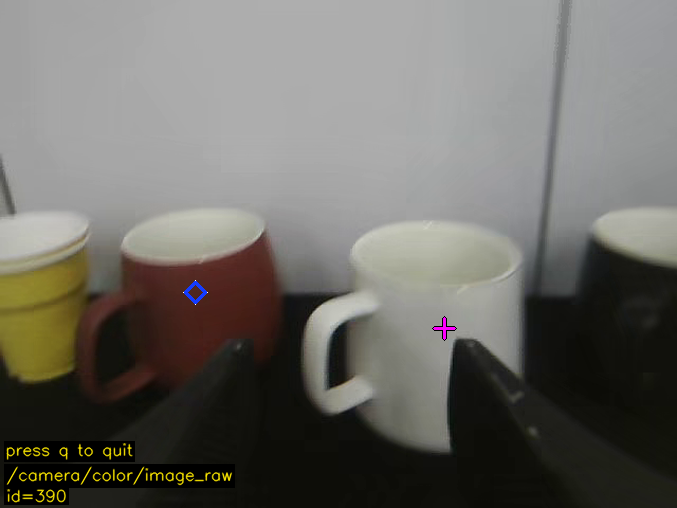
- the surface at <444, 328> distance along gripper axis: 9.1 centimeters
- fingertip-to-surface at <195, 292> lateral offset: 7.6 centimeters left
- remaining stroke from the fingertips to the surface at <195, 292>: 13.7 centimeters
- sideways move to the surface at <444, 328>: 4.1 centimeters right
